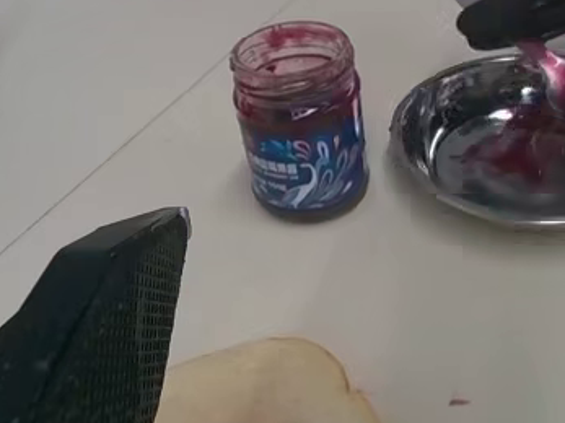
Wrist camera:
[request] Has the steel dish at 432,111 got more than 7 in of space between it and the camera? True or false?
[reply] True
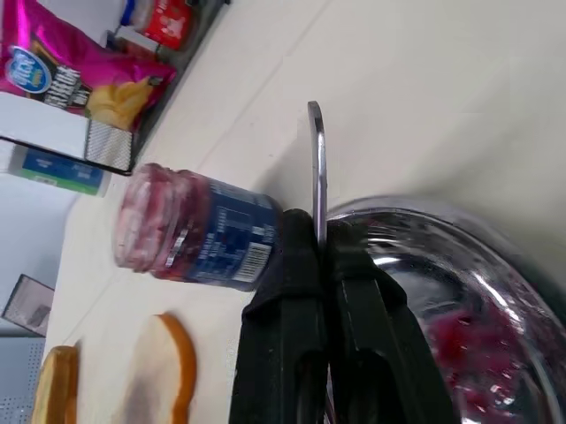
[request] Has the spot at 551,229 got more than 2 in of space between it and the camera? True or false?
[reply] True
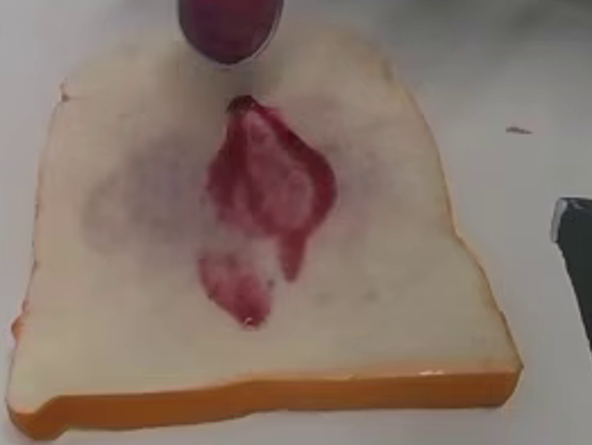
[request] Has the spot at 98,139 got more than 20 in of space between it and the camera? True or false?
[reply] False
